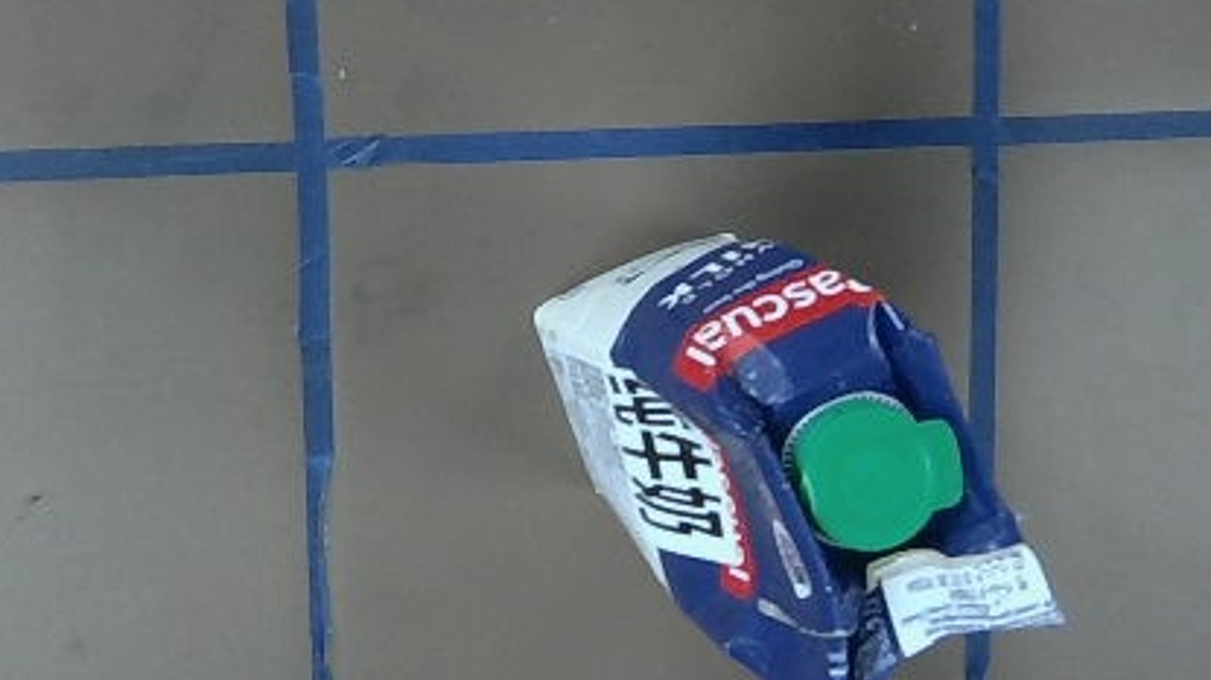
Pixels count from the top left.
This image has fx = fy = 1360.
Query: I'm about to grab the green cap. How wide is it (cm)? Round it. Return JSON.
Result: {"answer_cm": 3}
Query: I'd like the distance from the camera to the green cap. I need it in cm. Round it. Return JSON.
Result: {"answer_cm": 29}
